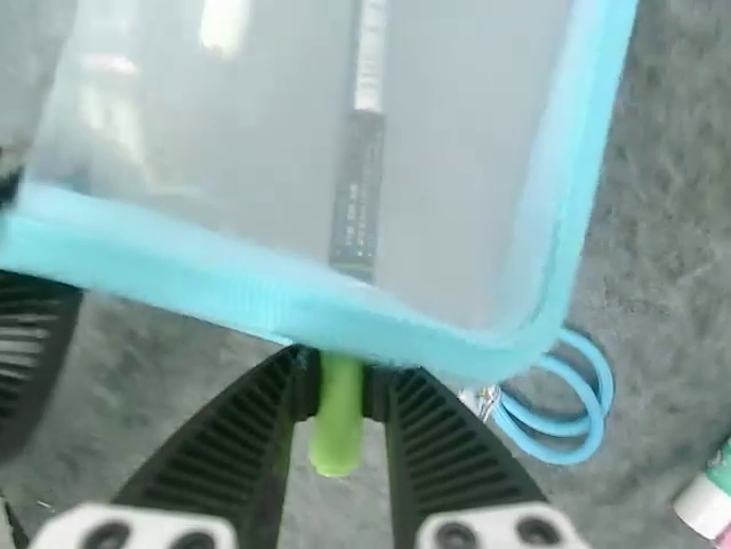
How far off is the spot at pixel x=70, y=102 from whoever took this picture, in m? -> about 0.185 m
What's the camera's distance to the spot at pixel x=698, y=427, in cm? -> about 22.8 cm
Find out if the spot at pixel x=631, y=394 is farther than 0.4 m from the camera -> no
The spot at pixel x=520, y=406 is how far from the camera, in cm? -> about 22.5 cm
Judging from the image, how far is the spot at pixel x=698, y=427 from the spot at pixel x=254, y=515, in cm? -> about 22.0 cm
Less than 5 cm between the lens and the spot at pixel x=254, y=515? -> no
